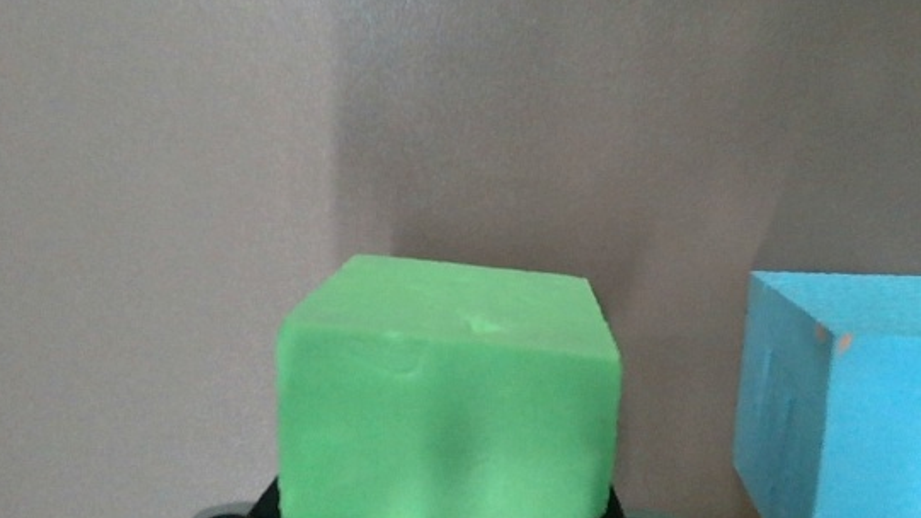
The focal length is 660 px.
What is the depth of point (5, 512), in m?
0.208
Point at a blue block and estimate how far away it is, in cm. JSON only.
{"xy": [884, 421], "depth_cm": 13.8}
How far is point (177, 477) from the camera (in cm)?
20.5
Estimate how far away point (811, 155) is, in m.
0.184
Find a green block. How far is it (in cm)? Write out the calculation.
Pixel: (448, 392)
Edge pixels: (280, 449), (613, 449)
Span in the image = 613 - 280 = 333 px
Actual span ≈ 5.9 cm
Depth = focal length · actual span / span in the image = 660 · 5.9 / 333 = 11.7 cm
